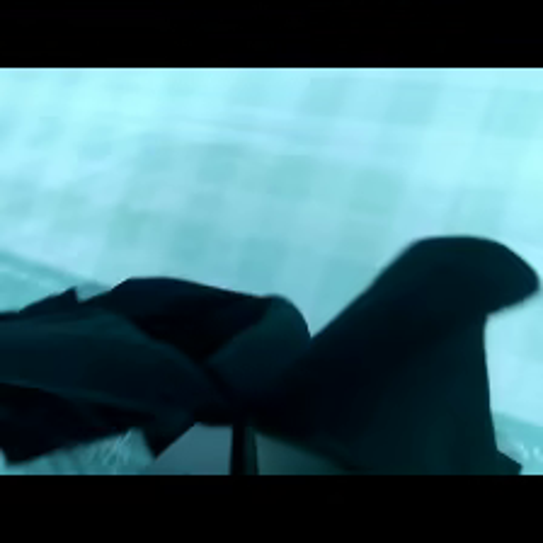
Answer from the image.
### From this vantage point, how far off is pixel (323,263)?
44.5 centimeters

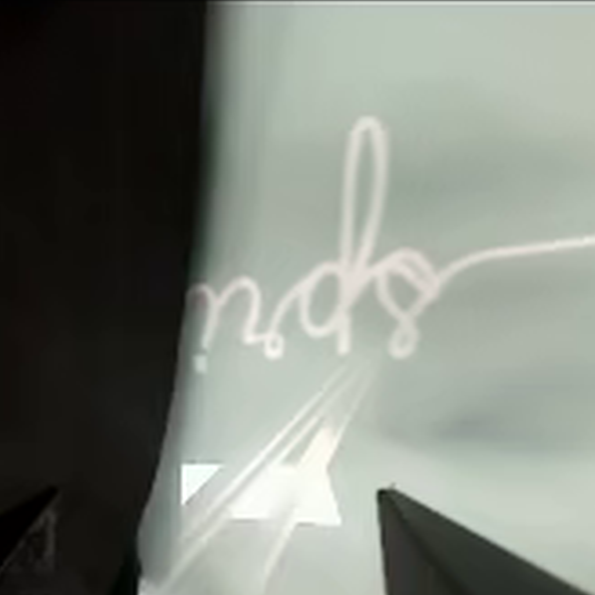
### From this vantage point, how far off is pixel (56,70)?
18.0 centimeters

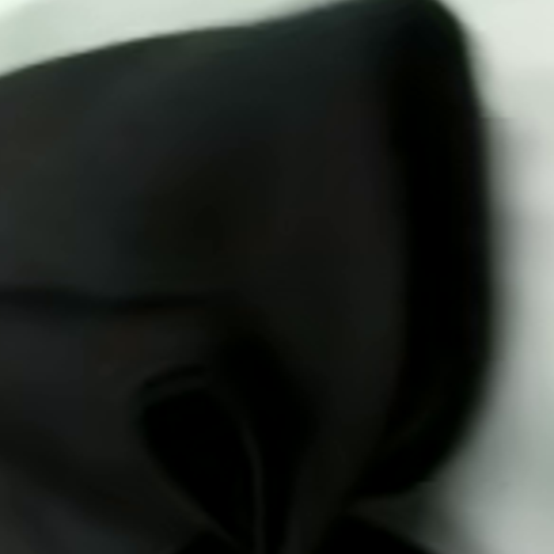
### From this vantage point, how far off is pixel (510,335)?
15.4 centimeters

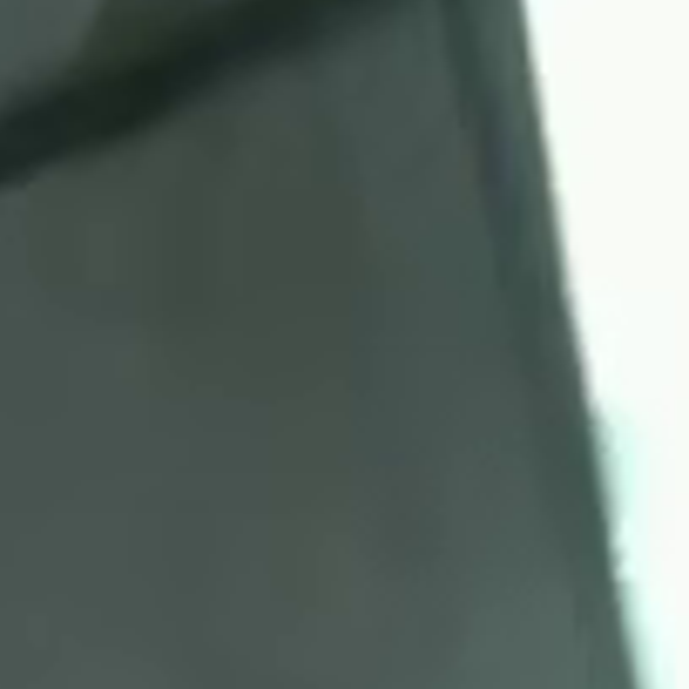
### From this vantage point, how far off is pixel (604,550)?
21.6 centimeters

